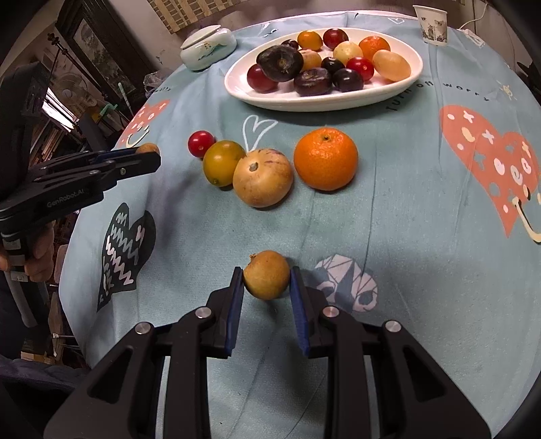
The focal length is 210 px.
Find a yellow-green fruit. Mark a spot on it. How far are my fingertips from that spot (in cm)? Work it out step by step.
Where the fingertips would meet: pixel (269, 277), depth ≈ 12.9 cm
Yellow-green fruit: pixel (267, 270), depth ≈ 10.7 cm
Ahead = object depth − fingertip depth = 10.7 − 12.9 = -2.2 cm
Right of the fingertips ≈ -0.1 cm
Down from the fingertips ≈ -1.0 cm
Straight-line distance = √(ahead² + right² + down²) = √((-2.2)² + (-0.1)² + (-1.0)²) = 2.4 cm
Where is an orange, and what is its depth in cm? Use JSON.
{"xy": [325, 156], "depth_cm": 12.1}
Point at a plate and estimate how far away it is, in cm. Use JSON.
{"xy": [378, 89], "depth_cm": 12.3}
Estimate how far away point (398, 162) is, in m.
0.133
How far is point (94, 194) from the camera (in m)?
0.090
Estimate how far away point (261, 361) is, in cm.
11.3
